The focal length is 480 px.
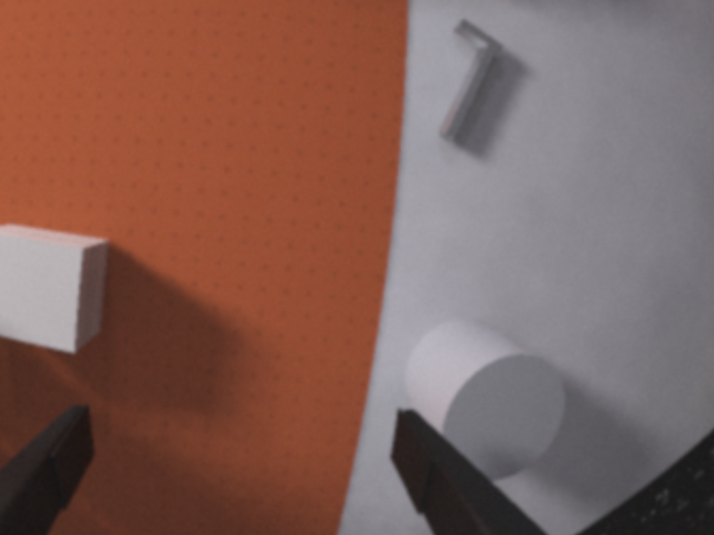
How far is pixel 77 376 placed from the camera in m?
0.181

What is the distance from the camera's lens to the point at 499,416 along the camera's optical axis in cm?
16.4

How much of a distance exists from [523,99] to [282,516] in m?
0.225

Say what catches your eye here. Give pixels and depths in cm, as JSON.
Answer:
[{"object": "block", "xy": [37, 286], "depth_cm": 14.6}, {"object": "cylinder", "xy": [484, 395], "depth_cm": 16.1}, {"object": "hex key", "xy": [472, 77], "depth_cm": 18.8}]

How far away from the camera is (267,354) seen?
0.195 metres

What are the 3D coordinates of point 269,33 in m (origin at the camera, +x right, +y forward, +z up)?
(-0.032, 0.176, 0.095)

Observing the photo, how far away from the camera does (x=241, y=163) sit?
0.182 metres

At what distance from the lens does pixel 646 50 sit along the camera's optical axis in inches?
8.28

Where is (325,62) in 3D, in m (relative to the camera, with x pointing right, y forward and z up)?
(-0.010, 0.182, 0.083)

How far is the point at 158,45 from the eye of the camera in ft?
0.552

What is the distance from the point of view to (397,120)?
191mm

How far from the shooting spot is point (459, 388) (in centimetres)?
15.9
